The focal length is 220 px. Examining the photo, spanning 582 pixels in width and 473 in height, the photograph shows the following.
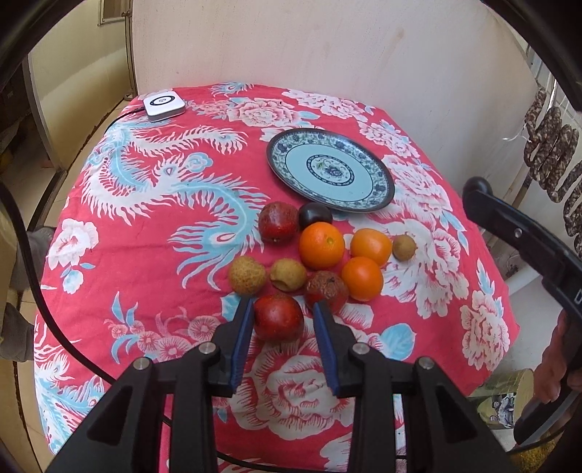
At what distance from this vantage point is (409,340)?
0.149 m

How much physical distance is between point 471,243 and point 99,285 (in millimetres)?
429

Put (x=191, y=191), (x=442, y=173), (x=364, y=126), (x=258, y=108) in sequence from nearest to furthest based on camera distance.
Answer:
(x=191, y=191) < (x=258, y=108) < (x=364, y=126) < (x=442, y=173)

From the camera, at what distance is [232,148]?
0.764 ft

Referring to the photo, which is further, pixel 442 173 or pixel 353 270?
pixel 442 173

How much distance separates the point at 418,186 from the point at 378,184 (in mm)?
90

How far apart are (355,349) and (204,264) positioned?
0.120 metres

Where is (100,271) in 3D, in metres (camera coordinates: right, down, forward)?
(-0.145, 0.018, 0.135)

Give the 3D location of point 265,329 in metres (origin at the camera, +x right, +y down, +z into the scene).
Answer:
(-0.009, 0.044, 0.117)

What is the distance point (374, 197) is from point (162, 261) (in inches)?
8.31

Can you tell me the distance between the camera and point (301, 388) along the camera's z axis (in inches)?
4.79

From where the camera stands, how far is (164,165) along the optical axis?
0.202 metres

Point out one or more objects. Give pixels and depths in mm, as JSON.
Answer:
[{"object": "bare blue-patterned plate", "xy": [291, 141], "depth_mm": 247}, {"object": "dark plum", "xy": [314, 214], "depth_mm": 172}, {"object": "red fruit", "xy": [278, 317], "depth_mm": 117}]

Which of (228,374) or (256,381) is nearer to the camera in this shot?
(228,374)

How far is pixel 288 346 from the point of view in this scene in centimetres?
13.6

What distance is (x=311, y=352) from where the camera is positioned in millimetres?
135

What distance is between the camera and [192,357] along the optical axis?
0.069m

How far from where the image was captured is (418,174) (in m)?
0.290
